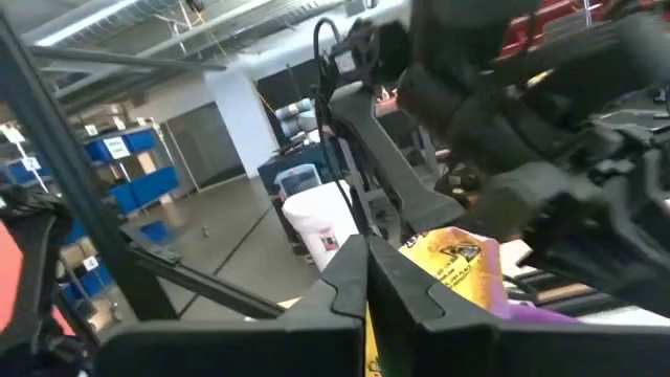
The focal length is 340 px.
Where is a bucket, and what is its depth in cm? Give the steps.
Location: (315, 209)
Opposite edges: (301, 236), (347, 208)
Size in the image = sqrt((347 - 301)^2 + (236 - 208)^2) = 54 px
Actual size ≈ 35.5 cm
Depth = focal length * actual size / size in the image = 340 * 35.5 / 54 = 223.5 cm
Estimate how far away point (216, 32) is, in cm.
454.4
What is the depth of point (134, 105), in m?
4.642
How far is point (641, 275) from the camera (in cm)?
15.5
